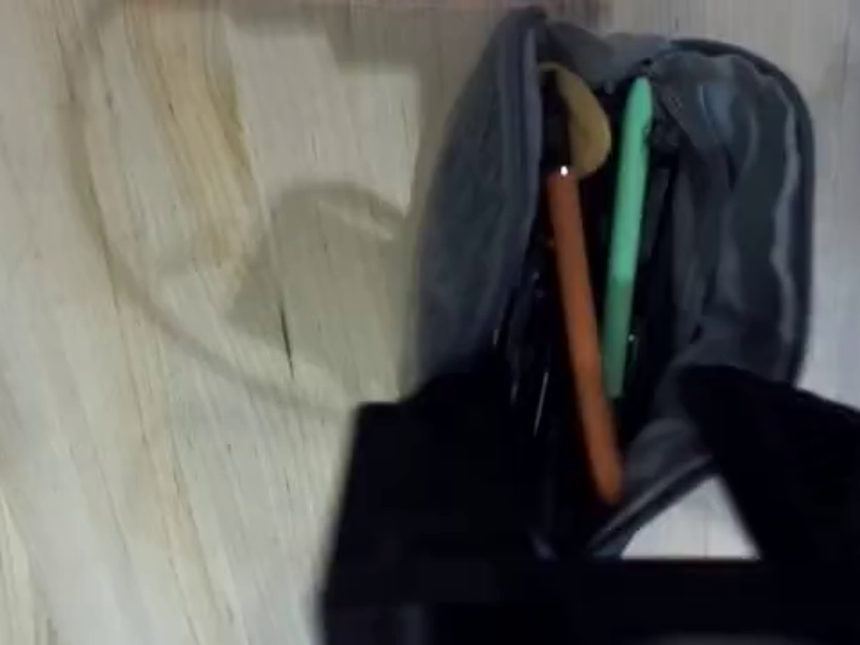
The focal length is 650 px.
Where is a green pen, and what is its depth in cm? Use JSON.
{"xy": [627, 233], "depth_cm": 22.9}
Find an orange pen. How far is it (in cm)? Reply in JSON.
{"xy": [577, 323], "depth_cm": 22.2}
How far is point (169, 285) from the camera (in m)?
0.264
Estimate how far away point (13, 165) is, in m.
0.247
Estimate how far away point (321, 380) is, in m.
0.280
